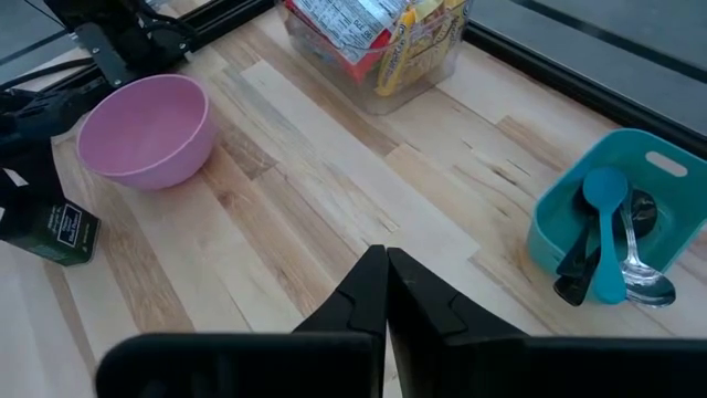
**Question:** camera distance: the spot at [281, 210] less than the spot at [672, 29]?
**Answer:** yes

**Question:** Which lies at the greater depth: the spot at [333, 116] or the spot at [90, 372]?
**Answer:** the spot at [333, 116]

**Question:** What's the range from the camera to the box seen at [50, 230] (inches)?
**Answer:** 14.0 in

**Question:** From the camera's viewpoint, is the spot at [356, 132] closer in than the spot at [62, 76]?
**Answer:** yes

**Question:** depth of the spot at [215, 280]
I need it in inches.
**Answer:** 14.5 in

